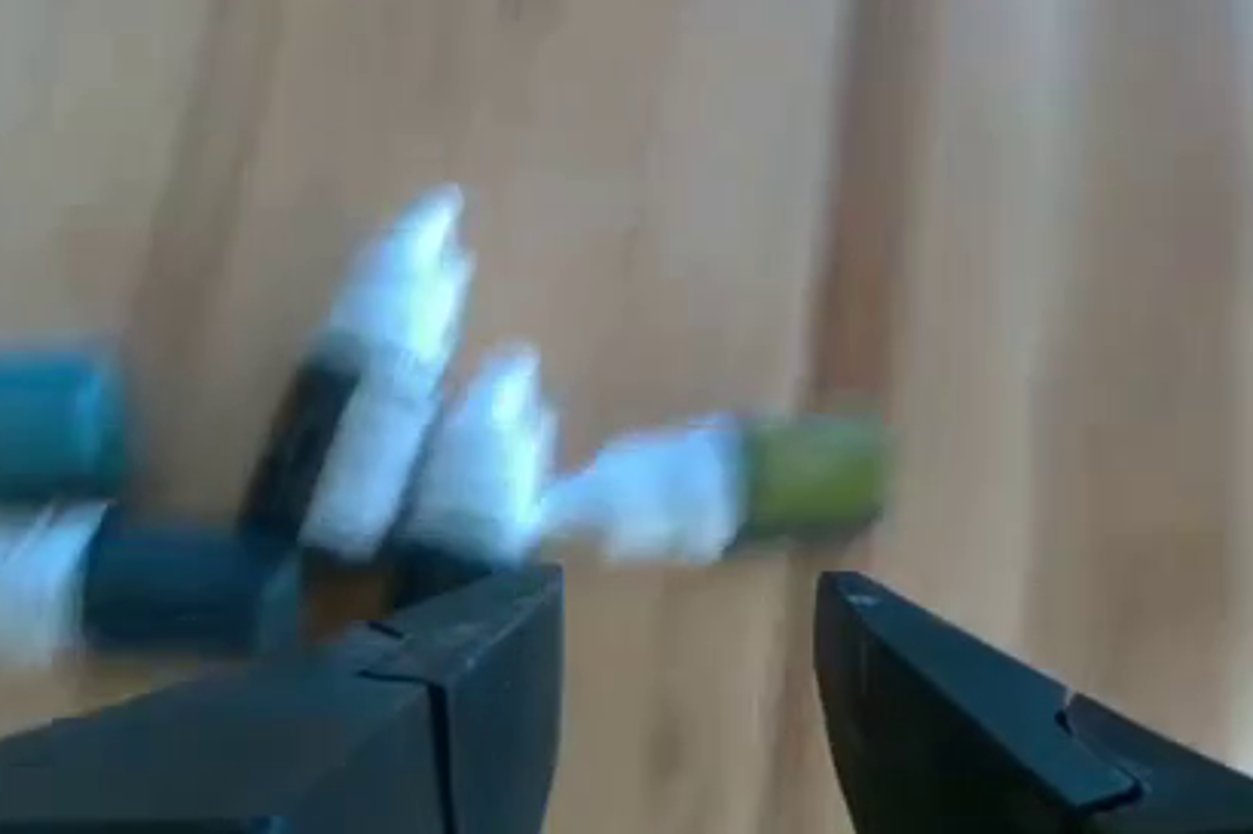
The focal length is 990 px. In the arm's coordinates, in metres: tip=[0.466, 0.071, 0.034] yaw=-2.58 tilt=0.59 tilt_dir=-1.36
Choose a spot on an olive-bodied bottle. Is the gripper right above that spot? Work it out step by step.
Olive-bodied bottle: pixel (762, 471)
Where the gripper would land: (622, 616)
Gap right in the picture ≈ 0.017 m
Gap up in the picture ≈ 0.020 m
Picture right, in the arm's axes = (cos(yaw), sin(yaw)) = (cos(-2.58), sin(-2.58)) = (-0.846, -0.533)
Picture up, in the arm's axes = (-sin(yaw), cos(yaw)) = (0.533, -0.846)
Move = gap right · picture right + gap up · picture up = 0.017 · (-0.846, -0.533) + 0.020 · (0.533, -0.846) = (-0.004, -0.026) m
Target = tip + move = (0.466, 0.071) + (-0.004, -0.026) = (0.462, 0.045) m
Distance to move = √((-0.004)² + (-0.026)²) = 0.026 m
Lined up (within 0.02 m)? 0.026 ≥ 0.02, so no
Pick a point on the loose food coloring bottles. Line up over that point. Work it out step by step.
Loose food coloring bottles: pixel (346, 471)
Where the gripper would land: (622, 616)
Gap right in the picture ≈ -0.040 m
Gap up in the picture ≈ 0.017 m
Picture right, in the arm's axes = (cos(yaw), sin(yaw)) = (cos(-2.58), sin(-2.58)) = (-0.846, -0.533)
Picture up, in the arm's axes = (-sin(yaw), cos(yaw)) = (0.533, -0.846)
Move = gap right · picture right + gap up · picture up = -0.040 · (-0.846, -0.533) + 0.017 · (0.533, -0.846) = (0.043, 0.007) m
Target = tip + move = (0.466, 0.071) + (0.043, 0.007) = (0.509, 0.078) m
Distance to move = √(0.043² + 0.007²) = 0.044 m
Lined up to begin with (within 0.02 m)? 0.044 ≥ 0.02, so no
